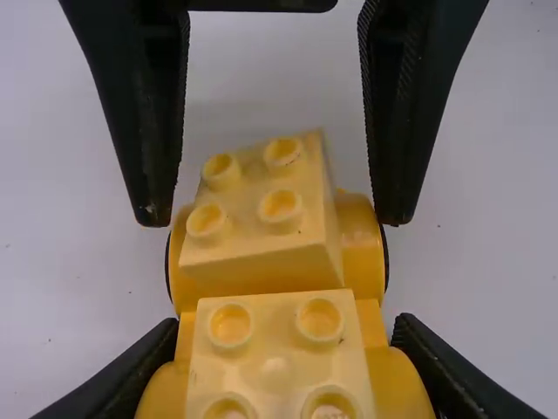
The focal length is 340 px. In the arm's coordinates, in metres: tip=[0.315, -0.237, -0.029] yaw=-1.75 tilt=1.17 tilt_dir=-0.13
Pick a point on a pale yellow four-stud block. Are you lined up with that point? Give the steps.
Pale yellow four-stud block: at (275, 350)
Going straight down, the gripper lands at: (288, 336)
Error right in the image ≈ 0.002 m
Error up in the image ≈ -0.015 m
Image right, in the arm's axes = (cos(yaw), sin(yaw)) = (cos(-1.75), sin(-1.75)) = (-0.178, -0.984)
Image up, in the arm's axes = (-sin(yaw), cos(yaw)) = (0.984, -0.178)
Move = error right × image right + error up × image up = 0.002 × (-0.178, -0.984) + (-0.015) × (0.984, -0.178) = (-0.015, 0.001) m
New position = tip + move = (0.315, -0.237) + (-0.015, 0.001) = (0.300, -0.236) m
Length of the move = √((-0.015)² + 0.001²) = 0.015 m
Lined up (within 0.02 m)? 0.015 < 0.02, so yes
